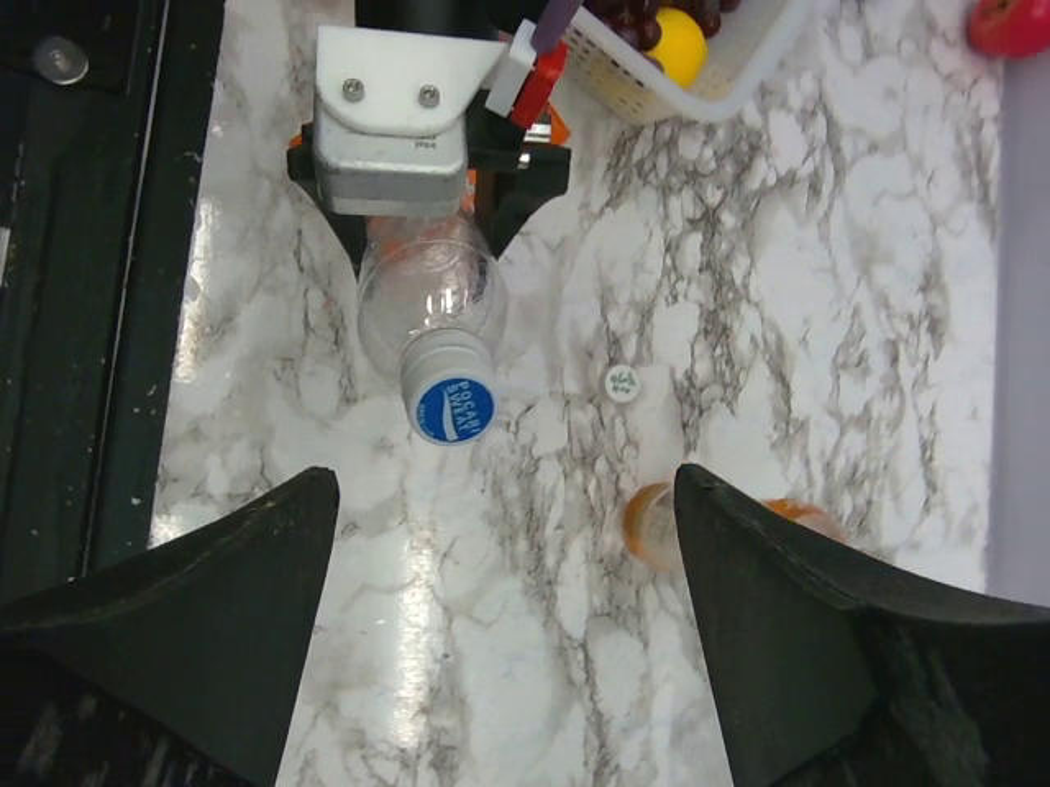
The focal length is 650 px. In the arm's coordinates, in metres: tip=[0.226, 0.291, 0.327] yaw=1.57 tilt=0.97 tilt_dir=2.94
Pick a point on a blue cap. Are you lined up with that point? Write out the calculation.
Blue cap: at (451, 409)
Going straight down, the gripper lands at: (390, 457)
Offset right in the picture ≈ -0.004 m
Offset up in the picture ≈ 0.019 m
Picture right, in the arm's axes = (cos(yaw), sin(yaw)) = (cos(1.57), sin(1.57)) = (0.001, 1.000)
Picture up, in the arm's axes = (-sin(yaw), cos(yaw)) = (-1.000, 0.001)
Move = offset right × picture right + offset up × picture up = -0.004 × (0.001, 1.000) + 0.019 × (-1.000, 0.001) = (-0.019, -0.004) m
Target = tip + move = (0.226, 0.291) + (-0.019, -0.004) = (0.207, 0.287) m
Distance to move = √((-0.019)² + (-0.004)²) = 0.019 m
Lined up (within 0.02 m)? 0.019 < 0.02, so yes
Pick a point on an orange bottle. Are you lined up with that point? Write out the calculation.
Orange bottle: at (655, 528)
Going straight down, the gripper lands at: (390, 457)
Offset right in the picture ≈ 0.173 m
Offset up in the picture ≈ -0.050 m
Picture right, in the arm's axes = (cos(yaw), sin(yaw)) = (cos(1.57), sin(1.57)) = (0.001, 1.000)
Picture up, in the arm's axes = (-sin(yaw), cos(yaw)) = (-1.000, 0.001)
Move = offset right × picture right + offset up × picture up = 0.173 × (0.001, 1.000) + (-0.050) × (-1.000, 0.001) = (0.050, 0.173) m
Target = tip + move = (0.226, 0.291) + (0.050, 0.173) = (0.276, 0.464) m
Distance to move = √(0.050² + 0.173²) = 0.180 m
Lined up (within 0.02 m)? 0.180 ≥ 0.02, so no
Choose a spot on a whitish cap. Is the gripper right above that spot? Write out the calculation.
Whitish cap: at (622, 382)
Going straight down, the gripper lands at: (390, 457)
Offset right in the picture ≈ 0.172 m
Offset up in the picture ≈ 0.055 m
Picture right, in the arm's axes = (cos(yaw), sin(yaw)) = (cos(1.57), sin(1.57)) = (0.001, 1.000)
Picture up, in the arm's axes = (-sin(yaw), cos(yaw)) = (-1.000, 0.001)
Move = offset right × picture right + offset up × picture up = 0.172 × (0.001, 1.000) + 0.055 × (-1.000, 0.001) = (-0.055, 0.172) m
Target = tip + move = (0.226, 0.291) + (-0.055, 0.172) = (0.171, 0.463) m
Distance to move = √((-0.055)² + 0.172²) = 0.181 m
Lined up (within 0.02 m)? 0.181 ≥ 0.02, so no
